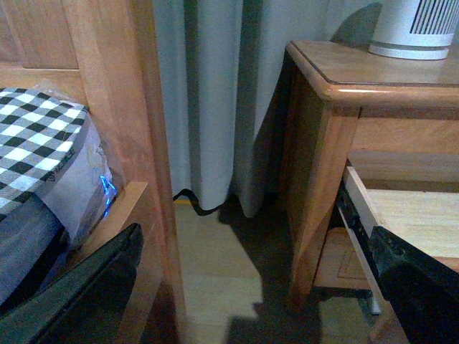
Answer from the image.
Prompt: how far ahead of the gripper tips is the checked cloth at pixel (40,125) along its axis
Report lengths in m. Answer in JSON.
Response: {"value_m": 0.148}

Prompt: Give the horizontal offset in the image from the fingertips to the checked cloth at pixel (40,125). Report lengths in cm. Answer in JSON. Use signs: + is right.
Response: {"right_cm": -16.5}

